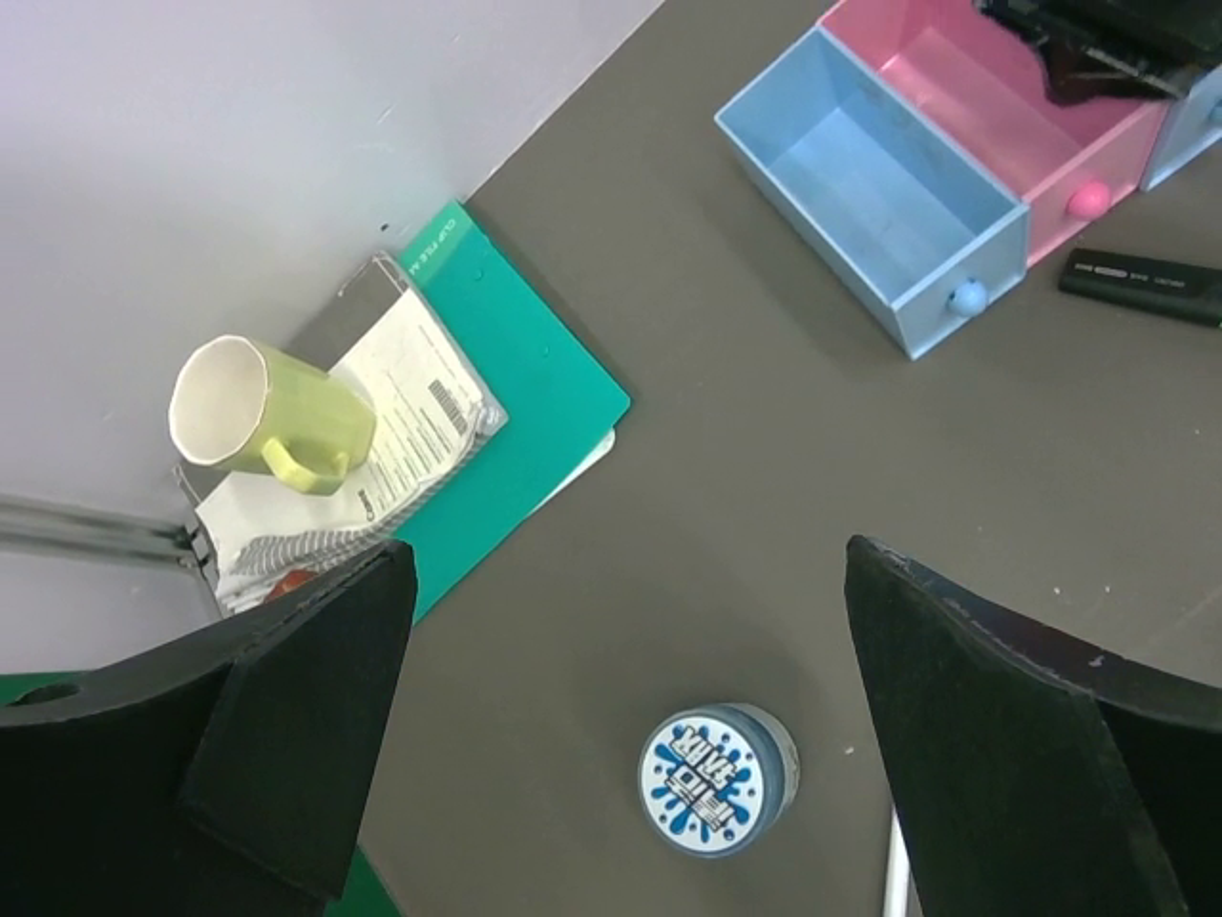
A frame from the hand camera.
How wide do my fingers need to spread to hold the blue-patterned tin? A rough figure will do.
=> My estimate is 8 cm.
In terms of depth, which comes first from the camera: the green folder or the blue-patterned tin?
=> The closer one is the blue-patterned tin.
